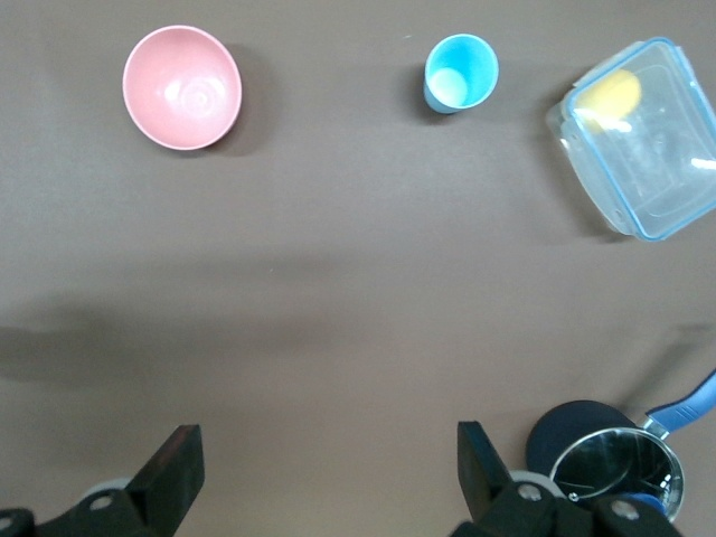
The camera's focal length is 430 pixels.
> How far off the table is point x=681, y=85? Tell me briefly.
Relative to the table, the height of point x=681, y=85 is 6.3cm.
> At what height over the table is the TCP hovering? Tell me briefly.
The fingertips are 41.1cm off the table.
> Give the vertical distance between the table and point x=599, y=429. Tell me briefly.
Relative to the table, the height of point x=599, y=429 is 8.3cm.
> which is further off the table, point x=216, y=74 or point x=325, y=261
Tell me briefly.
Of point x=216, y=74 and point x=325, y=261, point x=216, y=74 is higher.
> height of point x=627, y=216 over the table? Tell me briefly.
Measured up from the table, point x=627, y=216 is at 7.5cm.
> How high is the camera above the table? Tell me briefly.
The lens's height over the table is 56.3cm.
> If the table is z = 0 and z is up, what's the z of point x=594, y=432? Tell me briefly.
Relative to the table, the height of point x=594, y=432 is 8.5cm.
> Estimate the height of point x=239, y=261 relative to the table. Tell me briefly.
Relative to the table, the height of point x=239, y=261 is 0.0cm.
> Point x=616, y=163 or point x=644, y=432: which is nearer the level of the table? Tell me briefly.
Of point x=616, y=163 and point x=644, y=432, point x=616, y=163 is lower.
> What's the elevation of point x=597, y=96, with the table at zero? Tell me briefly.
Measured up from the table, point x=597, y=96 is at 6.5cm.
